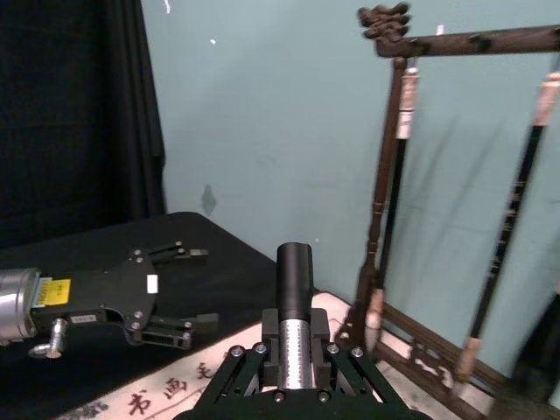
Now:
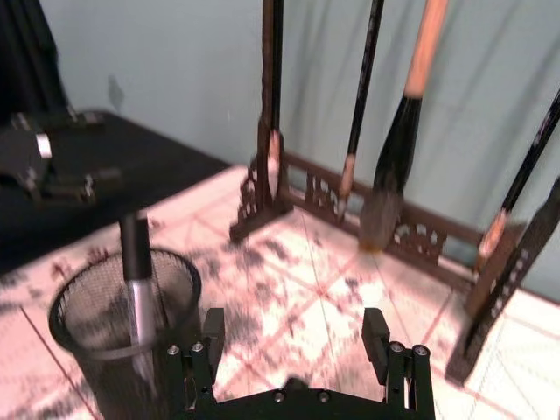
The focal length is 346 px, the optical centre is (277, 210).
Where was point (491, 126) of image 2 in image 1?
out of view
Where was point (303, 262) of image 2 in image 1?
hidden
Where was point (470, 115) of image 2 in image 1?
out of view
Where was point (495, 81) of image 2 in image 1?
out of view
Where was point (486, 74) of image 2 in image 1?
out of view
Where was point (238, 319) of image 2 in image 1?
out of view
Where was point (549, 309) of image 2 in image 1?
out of view
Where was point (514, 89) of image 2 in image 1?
out of view
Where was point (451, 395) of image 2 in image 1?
out of view
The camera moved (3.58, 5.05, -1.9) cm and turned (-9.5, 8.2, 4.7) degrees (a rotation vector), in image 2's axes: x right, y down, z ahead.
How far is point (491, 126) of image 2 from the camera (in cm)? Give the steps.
Match in image 1: out of view, so can't triangulate
Depth ≈ 31.7 cm
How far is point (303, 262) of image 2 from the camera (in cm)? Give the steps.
Match in image 1: hidden, so can't triangulate
Depth ≈ 42.0 cm
